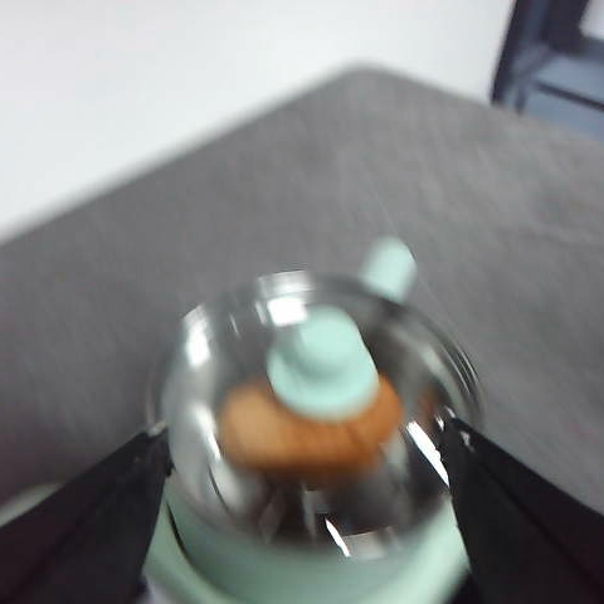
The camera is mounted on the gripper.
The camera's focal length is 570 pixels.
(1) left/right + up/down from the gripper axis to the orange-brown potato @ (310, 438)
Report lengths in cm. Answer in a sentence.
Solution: The alignment correction needed for the orange-brown potato @ (310, 438) in the end effector's frame is 0.1 centimeters right and 8.0 centimeters down.
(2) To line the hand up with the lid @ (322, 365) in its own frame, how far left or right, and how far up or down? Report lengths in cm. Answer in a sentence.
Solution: The alignment correction needed for the lid @ (322, 365) in gripper coordinates is 0.6 centimeters right and 3.7 centimeters down.
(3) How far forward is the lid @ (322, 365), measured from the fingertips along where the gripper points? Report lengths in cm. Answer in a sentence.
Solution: The forward offset of the lid @ (322, 365) from the gripper's fingertips along the gripper's pointing direction is 10.9 centimeters.
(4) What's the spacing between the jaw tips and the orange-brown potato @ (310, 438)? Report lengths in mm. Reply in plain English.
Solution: Straight-line range from the fingertips to the orange-brown potato @ (310, 438): 144 millimeters.
